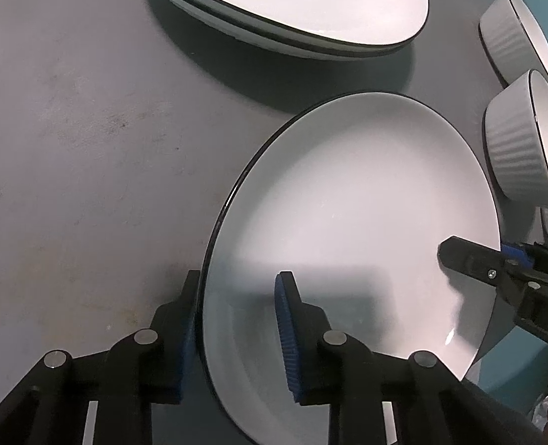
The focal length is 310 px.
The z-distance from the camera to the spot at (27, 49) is 87 mm.
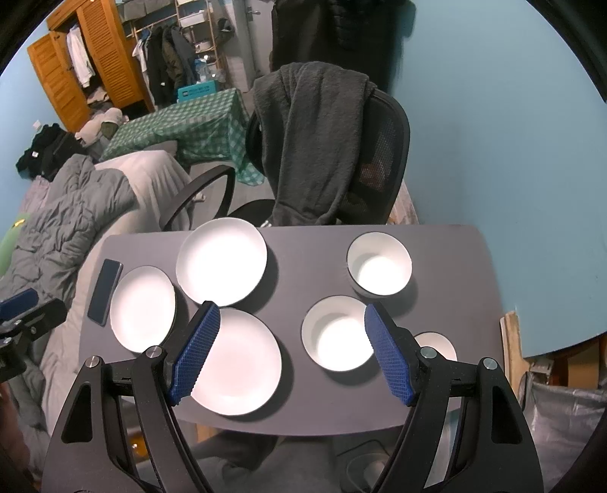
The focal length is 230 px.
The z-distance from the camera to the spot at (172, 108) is 1382 mm.
